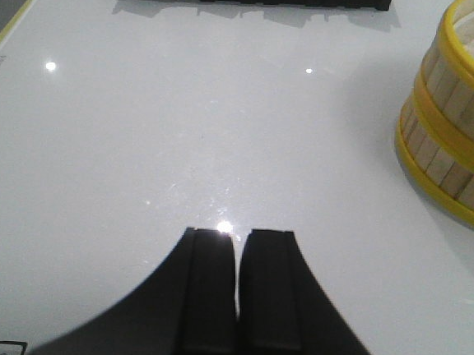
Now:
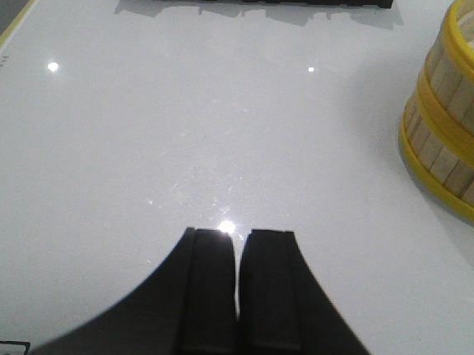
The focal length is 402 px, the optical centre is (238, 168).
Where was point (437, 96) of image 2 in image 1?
[433, 98]
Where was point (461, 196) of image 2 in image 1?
[456, 198]
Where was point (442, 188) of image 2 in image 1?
[438, 190]
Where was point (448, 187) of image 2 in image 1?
[443, 189]
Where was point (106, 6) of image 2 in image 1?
[104, 7]
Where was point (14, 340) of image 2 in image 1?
[11, 340]
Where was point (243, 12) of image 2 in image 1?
[241, 14]
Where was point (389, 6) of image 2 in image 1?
[387, 9]
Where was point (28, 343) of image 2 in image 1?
[25, 343]
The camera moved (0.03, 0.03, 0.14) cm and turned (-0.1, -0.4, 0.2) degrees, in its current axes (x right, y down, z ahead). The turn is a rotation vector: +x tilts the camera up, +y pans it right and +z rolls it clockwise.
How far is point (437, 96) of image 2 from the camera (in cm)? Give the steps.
Same point in image 1: (433, 98)
Lens distortion: small
With the camera's turn undone = (433, 98) rotated by (0.1, 0.4, -0.2) degrees = (436, 96)
Shift in x = 436 - 437 = -1 px, too small to triangulate
Estimated depth ≈ 34.3 cm
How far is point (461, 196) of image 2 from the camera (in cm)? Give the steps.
Same point in image 1: (456, 198)
Lens distortion: small
With the camera's turn undone = (456, 198) rotated by (0.1, 0.4, -0.2) degrees = (460, 197)
Shift in x = 460 - 461 = -1 px, too small to triangulate
Estimated depth ≈ 35.0 cm
